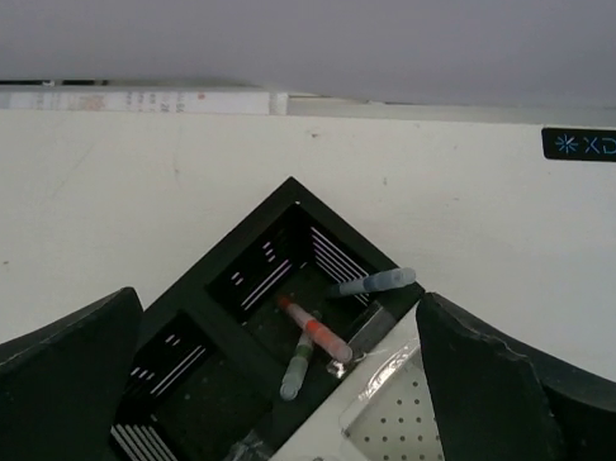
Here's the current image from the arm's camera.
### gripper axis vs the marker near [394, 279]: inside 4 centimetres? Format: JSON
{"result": false}

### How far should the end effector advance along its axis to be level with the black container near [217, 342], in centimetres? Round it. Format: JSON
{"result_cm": 5}

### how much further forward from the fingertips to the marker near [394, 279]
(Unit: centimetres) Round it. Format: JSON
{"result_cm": 6}

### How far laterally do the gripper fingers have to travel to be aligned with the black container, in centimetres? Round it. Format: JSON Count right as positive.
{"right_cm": -4}

